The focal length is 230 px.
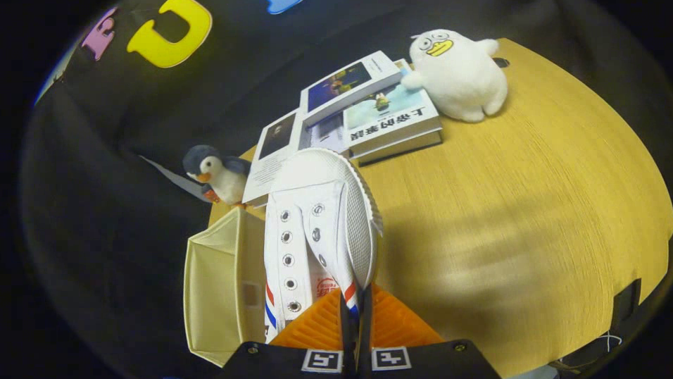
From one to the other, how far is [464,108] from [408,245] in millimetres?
281

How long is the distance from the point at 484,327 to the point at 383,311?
0.753 feet

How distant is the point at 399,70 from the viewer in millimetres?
389

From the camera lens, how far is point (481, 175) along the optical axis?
0.304 meters

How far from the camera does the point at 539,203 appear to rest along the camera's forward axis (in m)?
0.229

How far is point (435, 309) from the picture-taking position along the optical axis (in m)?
0.252

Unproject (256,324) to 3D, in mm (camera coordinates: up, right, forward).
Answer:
(-182, -100, 220)

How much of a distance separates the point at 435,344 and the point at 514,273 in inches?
9.78

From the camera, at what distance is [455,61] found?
0.911 ft

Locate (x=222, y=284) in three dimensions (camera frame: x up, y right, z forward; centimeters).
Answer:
(-21.0, -23.0, 38.2)

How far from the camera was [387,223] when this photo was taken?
361 millimetres

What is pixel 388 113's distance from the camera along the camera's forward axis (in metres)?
0.380

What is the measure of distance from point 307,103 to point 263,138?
0.619 ft

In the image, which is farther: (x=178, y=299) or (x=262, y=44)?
(x=178, y=299)

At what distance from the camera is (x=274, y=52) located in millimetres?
585

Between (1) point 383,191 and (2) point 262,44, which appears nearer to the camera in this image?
(1) point 383,191

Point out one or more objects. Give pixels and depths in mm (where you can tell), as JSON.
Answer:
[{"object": "open cream fabric storage box", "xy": [215, 287], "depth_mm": 363}, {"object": "small penguin plush", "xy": [219, 174], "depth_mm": 543}, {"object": "white canvas shoe", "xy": [319, 232]}, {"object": "wooden worktop", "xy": [518, 218], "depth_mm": 241}, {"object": "white duck plush", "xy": [458, 73], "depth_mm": 284}]
